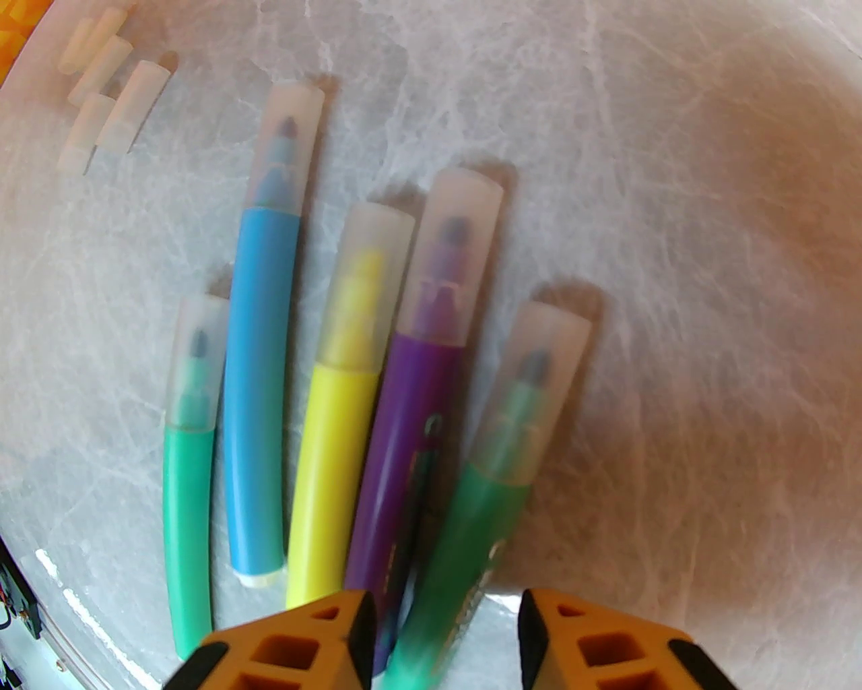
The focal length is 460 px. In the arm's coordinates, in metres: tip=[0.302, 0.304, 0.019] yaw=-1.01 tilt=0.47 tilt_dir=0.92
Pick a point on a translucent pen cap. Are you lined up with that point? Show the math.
Translucent pen cap: pixel (458, 248)
Where the gripper would land: (448, 584)
Error right in the image ≈ 0.002 m
Error up in the image ≈ 0.074 m
Image right, in the arm's axes = (cos(yaw), sin(yaw)) = (cos(-1.01), sin(-1.01)) = (0.532, -0.847)
Image up, in the arm's axes = (-sin(yaw), cos(yaw)) = (0.847, 0.532)
Move = error right * image right + error up * image up = 0.002 * (0.532, -0.847) + 0.074 * (0.847, 0.532) = (0.064, 0.038) m
Target = tip + move = (0.302, 0.304) + (0.064, 0.038) = (0.366, 0.342) m
Length of the move = sqrt(0.064^2 + 0.038^2) = 0.074 m
Lined up (within 0.02 m)? 0.074 >= 0.02, so no
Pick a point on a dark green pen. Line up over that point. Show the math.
Dark green pen: pixel (483, 513)
Where the gripper would land: (448, 584)
Error right in the image ≈ 0.008 m
Error up in the image ≈ 0.018 m
Image right, in the arm's axes = (cos(yaw), sin(yaw)) = (cos(-1.01), sin(-1.01)) = (0.532, -0.847)
Image up, in the arm's axes = (-sin(yaw), cos(yaw)) = (0.847, 0.532)
Move = error right * image right + error up * image up = 0.008 * (0.532, -0.847) + 0.018 * (0.847, 0.532) = (0.020, 0.003) m
Target = tip + move = (0.302, 0.304) + (0.020, 0.003) = (0.322, 0.307) m
Length of the move = sqrt(0.020^2 + 0.003^2) = 0.02022 m
Lined up before moving (within 0.02 m)? 0.02022 >= 0.02, so no
